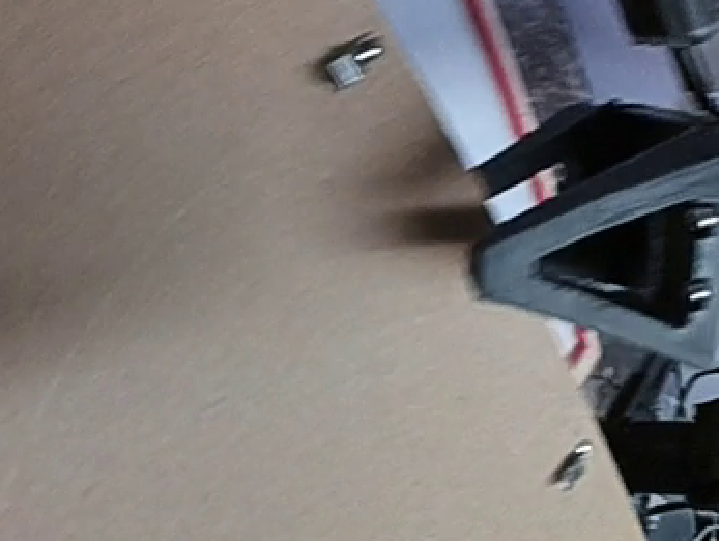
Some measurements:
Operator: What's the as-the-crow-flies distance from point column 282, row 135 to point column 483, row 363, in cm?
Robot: 10.5 centimeters
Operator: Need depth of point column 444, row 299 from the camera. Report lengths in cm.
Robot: 23.4 centimeters
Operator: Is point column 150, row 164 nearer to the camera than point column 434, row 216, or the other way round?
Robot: point column 150, row 164
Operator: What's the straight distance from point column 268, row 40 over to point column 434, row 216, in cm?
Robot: 7.6 centimeters
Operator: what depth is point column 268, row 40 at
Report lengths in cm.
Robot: 19.9 centimeters
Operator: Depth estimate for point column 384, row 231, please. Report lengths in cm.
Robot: 22.1 centimeters
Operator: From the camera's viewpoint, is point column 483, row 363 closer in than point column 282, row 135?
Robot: no
